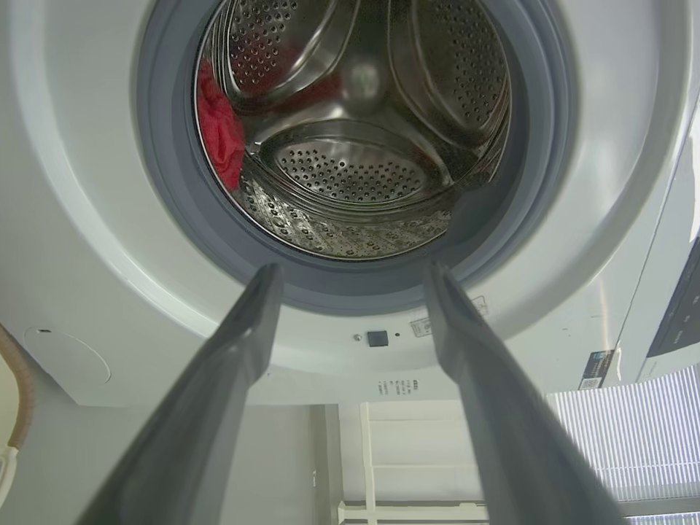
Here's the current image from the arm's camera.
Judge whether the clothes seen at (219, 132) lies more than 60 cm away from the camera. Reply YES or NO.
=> NO
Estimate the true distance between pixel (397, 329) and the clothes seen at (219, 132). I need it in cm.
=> 30.0 cm
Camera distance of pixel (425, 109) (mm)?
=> 606 mm
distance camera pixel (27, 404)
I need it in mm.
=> 346 mm
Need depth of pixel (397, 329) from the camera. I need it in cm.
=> 40.4 cm
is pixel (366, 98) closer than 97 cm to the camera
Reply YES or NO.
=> YES
